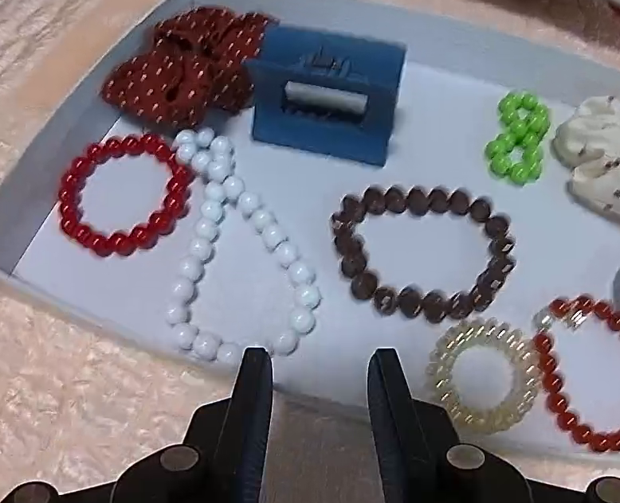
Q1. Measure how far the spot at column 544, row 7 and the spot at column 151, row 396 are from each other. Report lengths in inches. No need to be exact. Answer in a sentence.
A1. The segment joining the spot at column 544, row 7 and the spot at column 151, row 396 has a length of 15 inches.

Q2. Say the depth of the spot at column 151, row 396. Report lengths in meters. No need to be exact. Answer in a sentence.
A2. The depth of the spot at column 151, row 396 is 0.16 meters.

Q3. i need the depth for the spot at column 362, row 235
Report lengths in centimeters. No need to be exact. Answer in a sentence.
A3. The camera is separated from the spot at column 362, row 235 by 20 centimeters.

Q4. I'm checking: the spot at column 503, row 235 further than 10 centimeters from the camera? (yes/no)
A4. yes

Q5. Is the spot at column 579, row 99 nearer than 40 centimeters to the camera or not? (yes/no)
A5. yes

